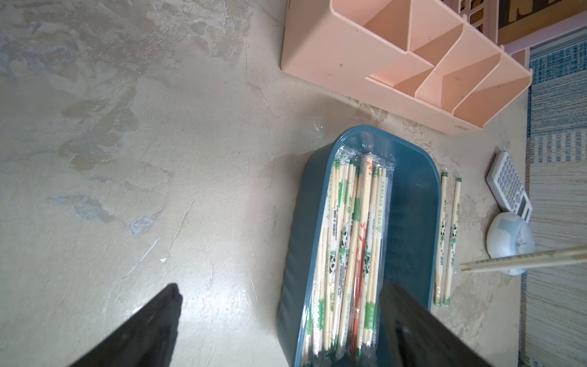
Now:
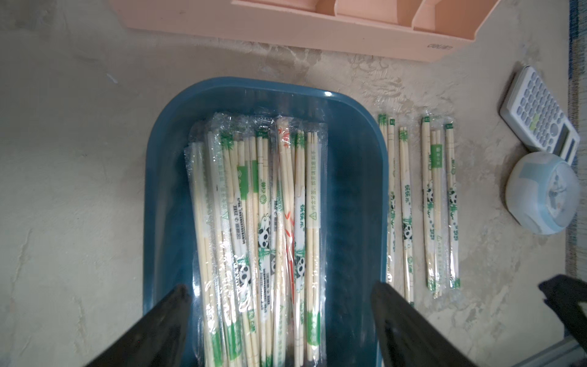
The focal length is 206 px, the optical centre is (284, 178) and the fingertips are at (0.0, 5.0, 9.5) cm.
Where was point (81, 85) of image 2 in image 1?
[246, 103]
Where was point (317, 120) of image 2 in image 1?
[389, 160]
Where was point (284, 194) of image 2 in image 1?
[362, 209]
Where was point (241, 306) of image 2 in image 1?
[328, 288]
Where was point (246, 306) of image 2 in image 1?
[330, 289]
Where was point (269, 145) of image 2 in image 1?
[356, 171]
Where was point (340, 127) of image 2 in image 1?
[404, 168]
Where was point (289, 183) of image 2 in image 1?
[367, 202]
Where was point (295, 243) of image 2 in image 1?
[366, 247]
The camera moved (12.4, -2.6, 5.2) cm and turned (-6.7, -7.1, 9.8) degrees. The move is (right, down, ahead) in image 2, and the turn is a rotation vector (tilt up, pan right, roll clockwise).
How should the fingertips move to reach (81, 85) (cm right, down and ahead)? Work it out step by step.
Match in image 1: (246, 103)
Lens distortion: small
With the camera's turn undone = (246, 103) rotated by (6.7, 7.1, -9.8) degrees = (256, 82)
Parallax in x = 256 − 81 = 175 px
Pixels from centre = 256 − 284 = -28 px
Depth = (focal length × move right − pixels from centre × move ahead) ÷ parallax = (206 × 12.4 − (-28) × 5.2) ÷ 175 = (2554.4 − (-145.6)) ÷ 175 = 2700 ÷ 175 = 15.4 cm
Right of the camera ≈ -15.3 cm
Down from the camera ≈ -6.5 cm
Offset = (right, down, depth) − fingertips = (-15.3, -6.5, 15.4) − (0.0, 5.0, 9.5) = (-15.3, -11.5, 5.9) cm
Is that point where the fingertips would close? no
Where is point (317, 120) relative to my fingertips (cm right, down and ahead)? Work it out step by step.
Match in image 1: (389, 160)
Lens distortion: small
With the camera's turn undone = (389, 160) rotated by (6.7, 7.1, -9.8) degrees = (419, 111)
Parallax in x = 419 − 317 = 102 px
Pixels from centre = 419 − 284 = 135 px
Depth = (focal length × move right − pixels from centre × move ahead) ÷ parallax = (206 × 12.4 − 135 × 5.2) ÷ 102 = (2554.4 − 702) ÷ 102 = 1852.4 ÷ 102 = 18.2 cm
Right of the camera ≈ 2.9 cm
Down from the camera ≈ -4.8 cm
Offset = (right, down, depth) − fingertips = (2.9, -4.8, 18.2) − (0.0, 5.0, 9.5) = (2.9, -9.8, 8.7) cm
Is that point where the fingertips would close? no
